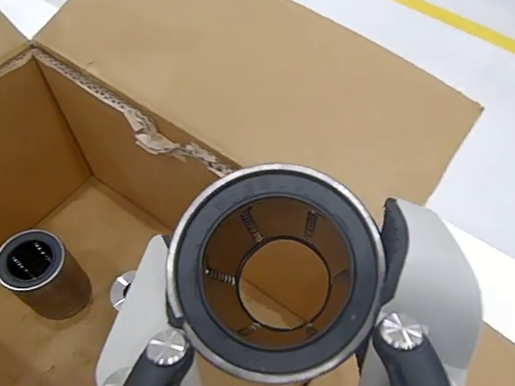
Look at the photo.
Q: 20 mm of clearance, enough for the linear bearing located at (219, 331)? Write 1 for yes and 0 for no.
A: 0
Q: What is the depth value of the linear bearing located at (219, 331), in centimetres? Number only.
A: 9.5
